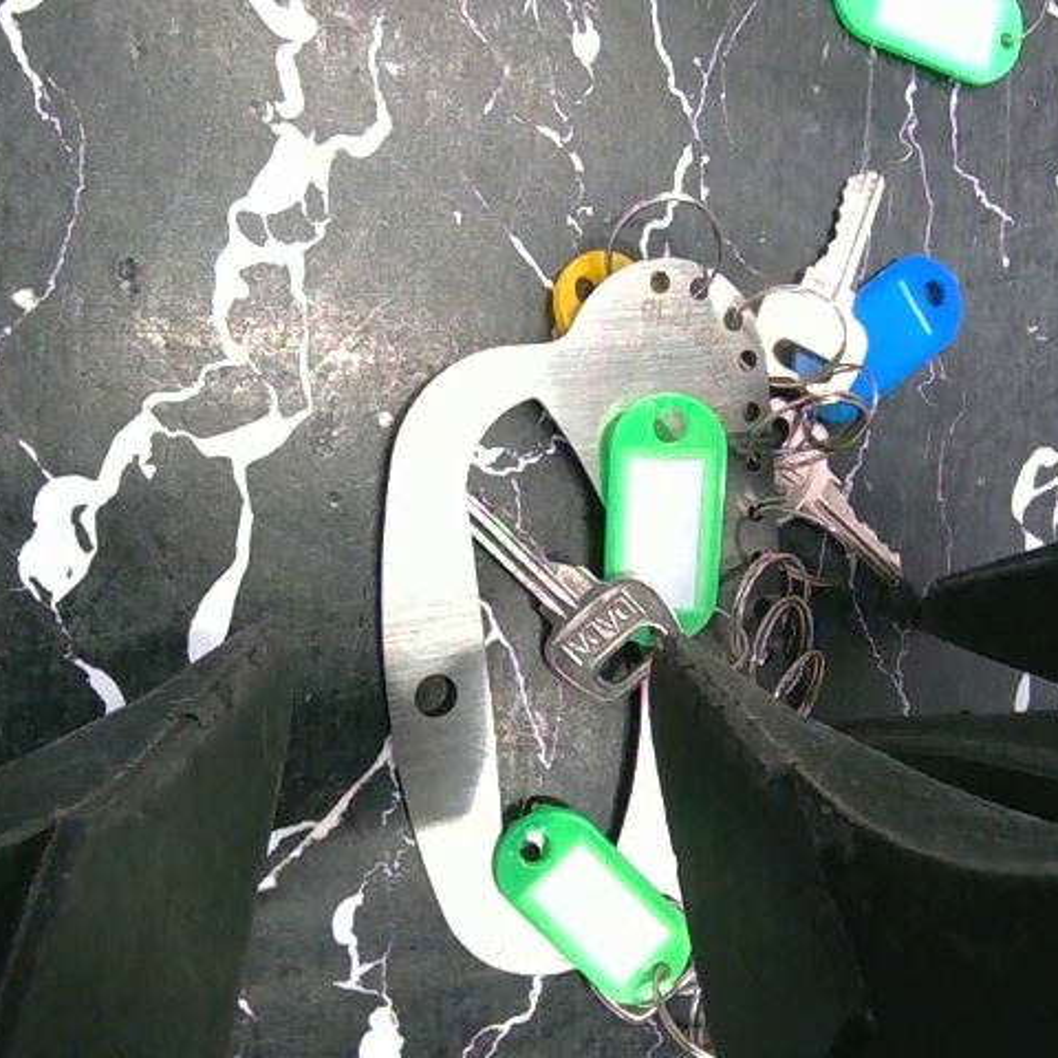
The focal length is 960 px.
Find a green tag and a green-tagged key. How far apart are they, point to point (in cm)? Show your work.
Green tag: pixel (565, 876), depth: about 18.4 cm
Green-tagged key: pixel (664, 446), depth: about 17.9 cm
Offset in the image plane: about 8.4 cm
Depth offset = 18.4 - 17.9 = 0.5 cm
Distance = sqrt(offset in the image plane^2 + depth offset^2) = sqrt(8.4^2 + 0.5^2) = 8.4 cm
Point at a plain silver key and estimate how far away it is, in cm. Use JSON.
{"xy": [818, 501], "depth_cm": 20.4}
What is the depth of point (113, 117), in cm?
15.2
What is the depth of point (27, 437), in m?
0.151
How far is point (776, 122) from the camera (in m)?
0.196
